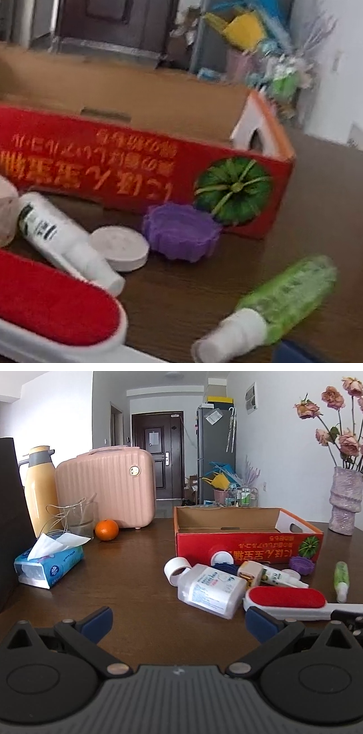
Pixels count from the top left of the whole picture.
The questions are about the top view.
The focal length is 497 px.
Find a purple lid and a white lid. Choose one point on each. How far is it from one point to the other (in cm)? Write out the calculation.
Purple lid: pixel (181, 233), depth ≈ 34.1 cm
White lid: pixel (121, 248), depth ≈ 33.3 cm
Difference across the image ≈ 4.3 cm
Depth difference = 34.1 − 33.3 = 0.8 cm
Distance = √(difference across the image² + depth difference²) = √(4.3² + 0.8²) = 4.4 cm
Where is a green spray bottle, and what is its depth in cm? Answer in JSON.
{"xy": [278, 301], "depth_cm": 27.6}
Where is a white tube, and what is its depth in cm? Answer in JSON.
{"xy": [64, 241], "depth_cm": 30.0}
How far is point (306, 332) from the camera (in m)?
0.297
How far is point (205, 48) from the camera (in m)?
3.042
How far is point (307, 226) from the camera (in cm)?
42.6
